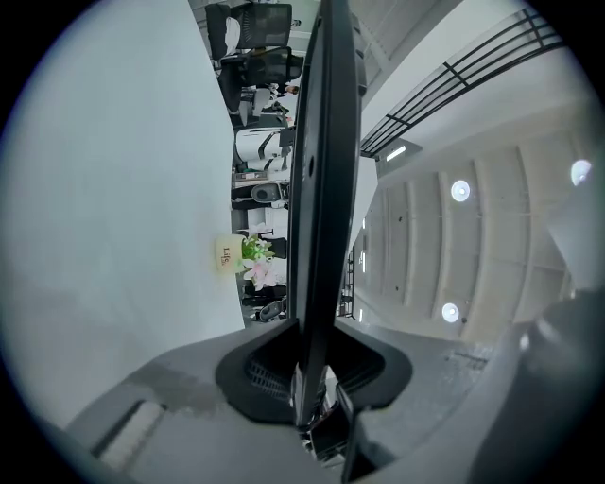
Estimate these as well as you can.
The point at (436, 247) lies at roughly 3.66 m from the camera.
As for the point at (426, 292) and the point at (371, 225), the farther away is the point at (371, 225).
Given the point at (242, 162) and the point at (285, 177), the farther one from the lens is the point at (285, 177).
